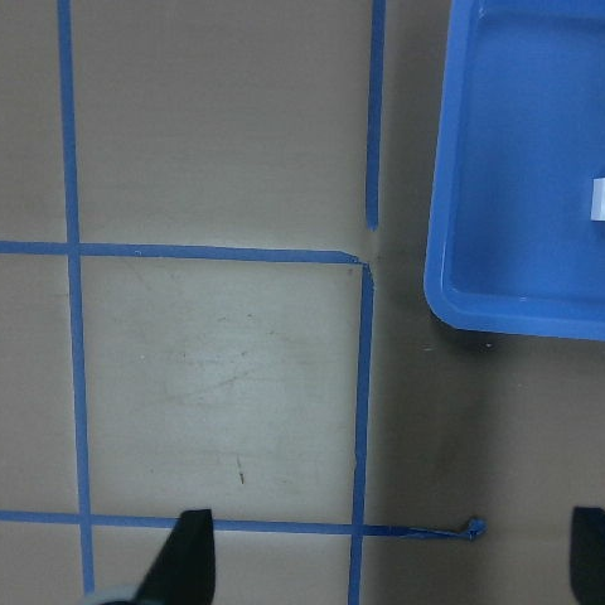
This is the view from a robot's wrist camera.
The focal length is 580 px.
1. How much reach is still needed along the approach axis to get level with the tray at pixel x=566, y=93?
~0.308 m
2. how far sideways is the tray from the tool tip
0.154 m to the right
